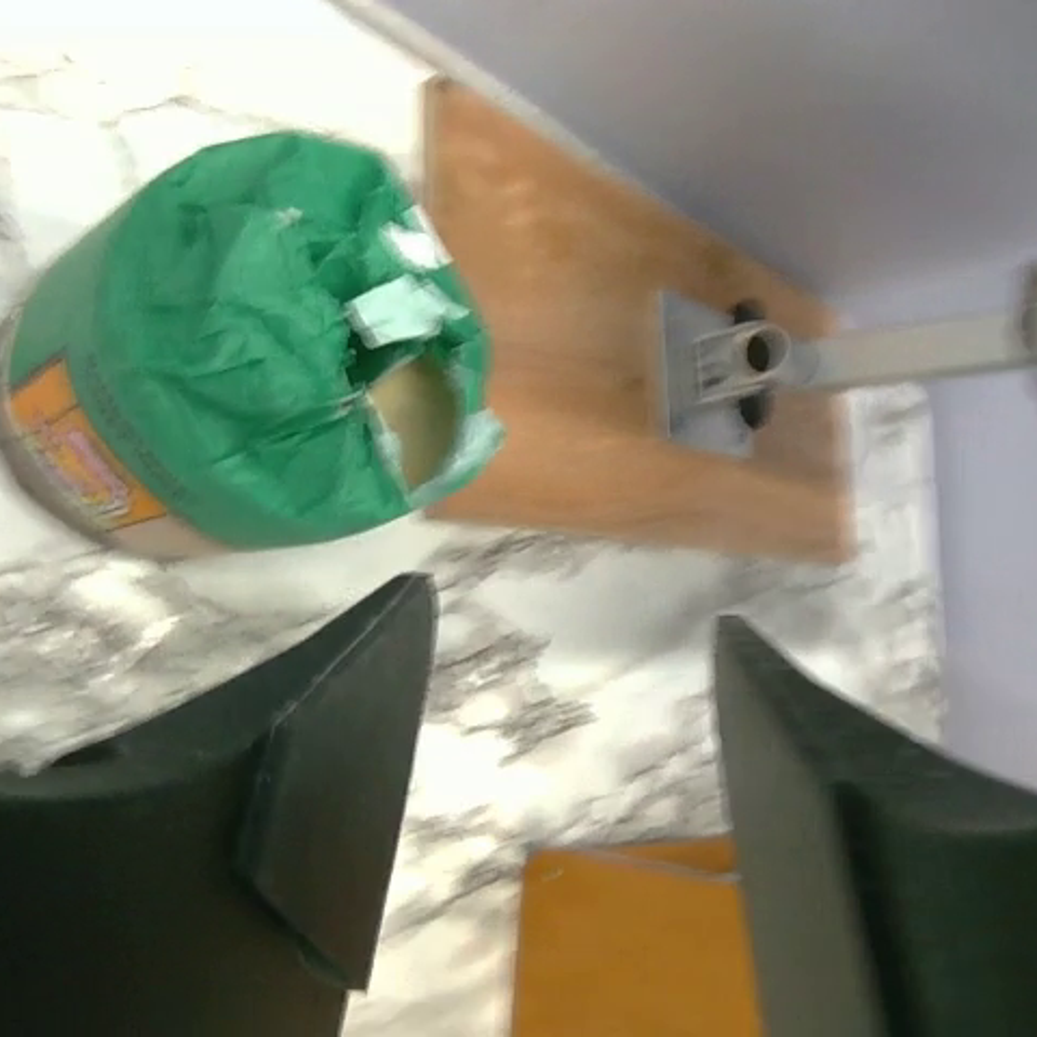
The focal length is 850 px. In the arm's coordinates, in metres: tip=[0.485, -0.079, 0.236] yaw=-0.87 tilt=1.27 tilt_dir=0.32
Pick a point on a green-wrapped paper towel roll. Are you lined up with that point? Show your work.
Green-wrapped paper towel roll: at (245, 366)
Where the gripper would land, going straight down: (106, 673)
Error right in the picture ≈ -0.026 m, after correcting for the viewing angle (in raw pixels, the point is right of the landing spot)
Error up in the picture ≈ 0.064 m
Picture right, in the arm's axes = (cos(yaw), sin(yaw)) = (cos(-0.87), sin(-0.87)) = (0.645, -0.764)
Picture up, in the arm's axes = (-sin(yaw), cos(yaw)) = (0.764, 0.645)
Move = error right × picture right + error up × picture up = -0.026 × (0.645, -0.764) + 0.064 × (0.764, 0.645) = (0.032, 0.061) m
Goal = tip + move = (0.485, -0.079) + (0.032, 0.061) = (0.517, -0.018) m
Distance to move = √(0.032² + 0.061²) = 0.069 m
Lined up (within 0.02 m)? 0.069 ≥ 0.02, so no
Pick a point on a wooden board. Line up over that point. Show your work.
Wooden board: at (567, 253)
Where the gripper would land, going straight down: (106, 673)
Error right in the picture ≈ 0.203 m
Error up in the picture ≈ 0.238 m
Picture right, in the arm's axes = (cos(yaw), sin(yaw)) = (cos(-0.87), sin(-0.87)) = (0.645, -0.764)
Picture up, in the arm's axes = (-sin(yaw), cos(yaw)) = (0.764, 0.645)
Move = error right × picture right + error up × picture up = 0.203 × (0.645, -0.764) + 0.238 × (0.764, 0.645) = (0.313, -0.002) m
Goal = tip + move = (0.485, -0.079) + (0.313, -0.002) = (0.798, -0.081) m
Distance to move = √(0.313² + (-0.002)²) = 0.313 m
Lined up before the move (within 0.02 m)? 0.313 ≥ 0.02, so no
